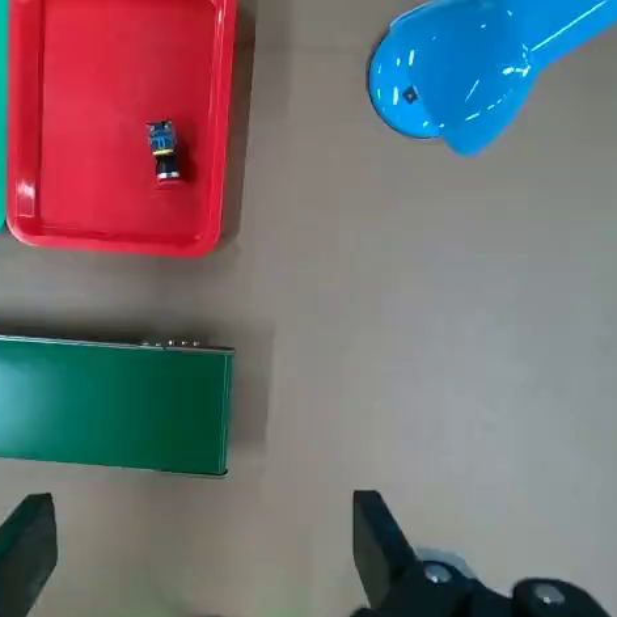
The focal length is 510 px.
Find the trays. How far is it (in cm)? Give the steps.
Pixel: (208, 157)
Edge pixels: (8, 124), (228, 128)
Apparent size = √((228 - 8)² + (128 - 124)²) = 220 px
Real size ≈ 26.3 cm
Distance from the camera = focal length · real size / apparent size = 510 · 26.3 / 220 = 61.0 cm
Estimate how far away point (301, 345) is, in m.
0.661
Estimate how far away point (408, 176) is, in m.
0.626
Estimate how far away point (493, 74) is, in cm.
32.3
